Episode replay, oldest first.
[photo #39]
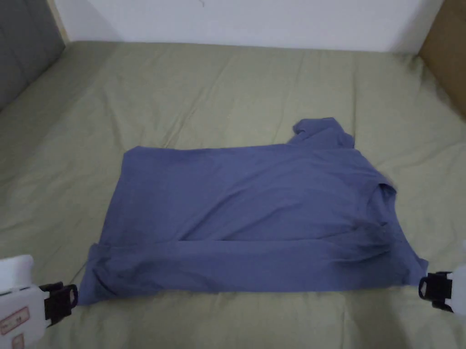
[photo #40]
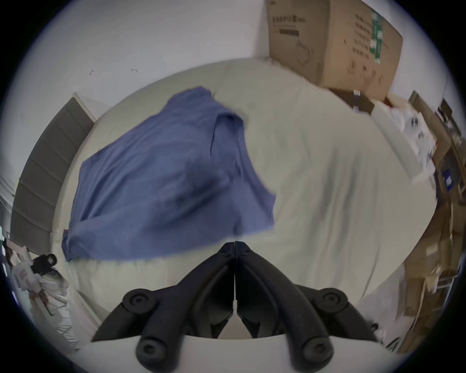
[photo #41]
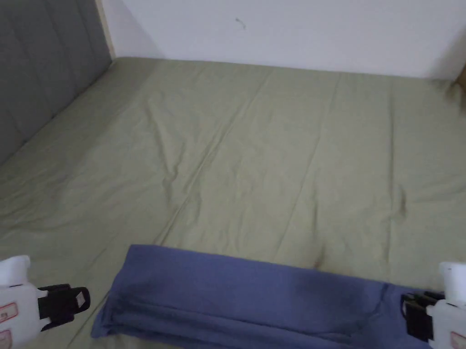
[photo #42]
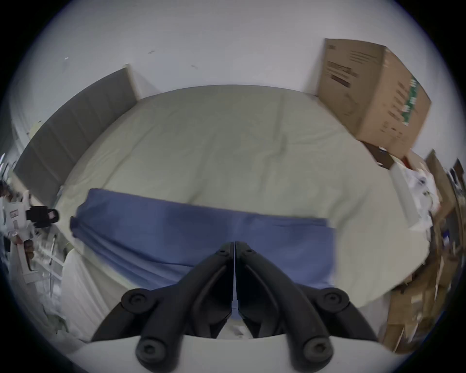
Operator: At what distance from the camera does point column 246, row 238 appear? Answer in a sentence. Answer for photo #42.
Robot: In camera coordinates, point column 246, row 238 has a depth of 24.4 cm.
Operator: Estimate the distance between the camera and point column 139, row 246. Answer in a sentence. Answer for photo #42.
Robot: The camera's distance to point column 139, row 246 comes out to 23.0 cm.
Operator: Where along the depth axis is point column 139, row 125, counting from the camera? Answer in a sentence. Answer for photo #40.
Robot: The distance from the camera to point column 139, row 125 is 36.9 cm.
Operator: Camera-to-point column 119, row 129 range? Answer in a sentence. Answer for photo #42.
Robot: The z-distance from the camera to point column 119, row 129 is 55.3 cm.
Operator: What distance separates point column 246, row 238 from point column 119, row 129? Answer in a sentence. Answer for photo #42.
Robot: Point column 246, row 238 and point column 119, row 129 sit about 84.3 cm from each other.
